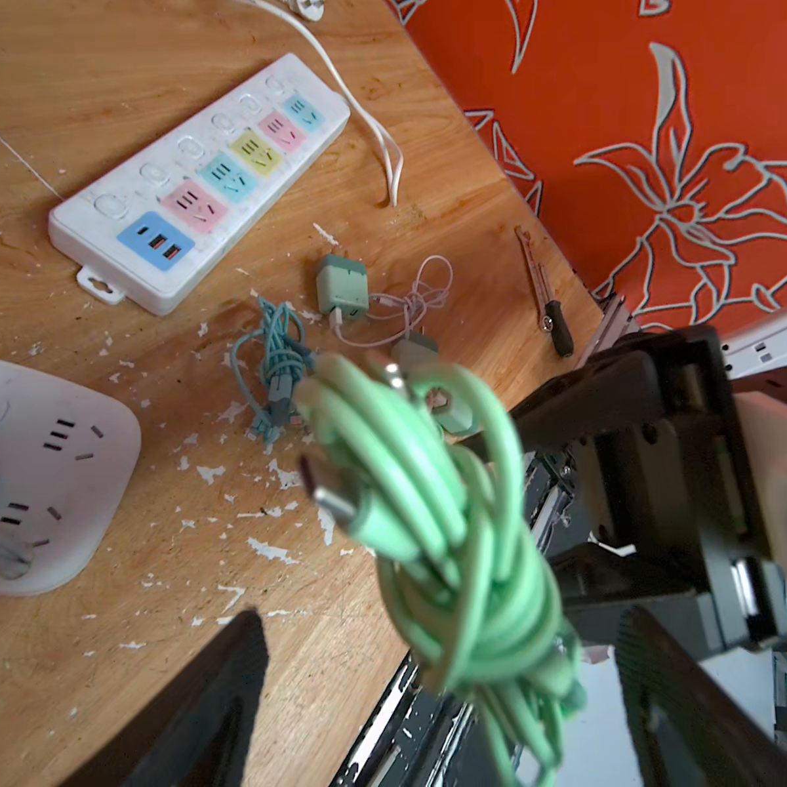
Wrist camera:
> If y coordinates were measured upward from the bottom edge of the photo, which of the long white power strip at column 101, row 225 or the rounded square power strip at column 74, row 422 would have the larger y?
the long white power strip
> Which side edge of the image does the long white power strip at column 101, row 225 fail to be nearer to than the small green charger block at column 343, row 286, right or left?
right
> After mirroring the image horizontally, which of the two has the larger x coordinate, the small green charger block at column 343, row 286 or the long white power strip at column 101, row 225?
the long white power strip
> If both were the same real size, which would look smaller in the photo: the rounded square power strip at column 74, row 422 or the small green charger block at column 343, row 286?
the small green charger block
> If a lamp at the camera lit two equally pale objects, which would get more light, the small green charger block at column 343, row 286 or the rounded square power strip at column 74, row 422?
the rounded square power strip
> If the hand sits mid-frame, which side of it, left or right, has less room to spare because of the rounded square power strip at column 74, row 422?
left
